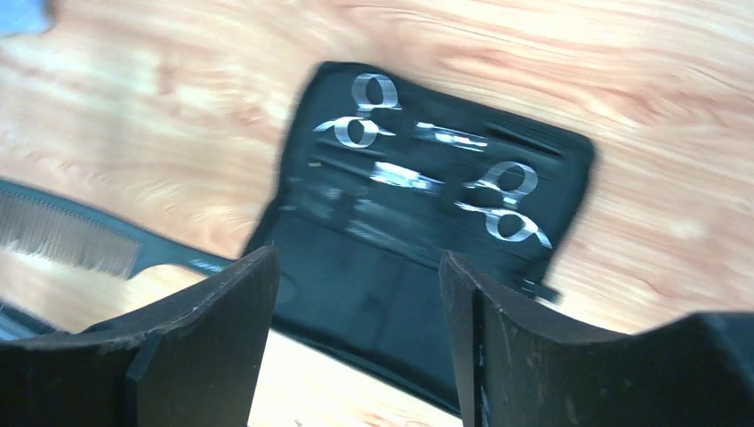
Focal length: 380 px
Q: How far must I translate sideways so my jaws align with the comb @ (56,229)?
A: 12.5 inches left.
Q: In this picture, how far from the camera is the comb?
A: Approx. 15.2 inches.
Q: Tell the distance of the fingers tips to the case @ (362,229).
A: Approx. 5.9 inches.
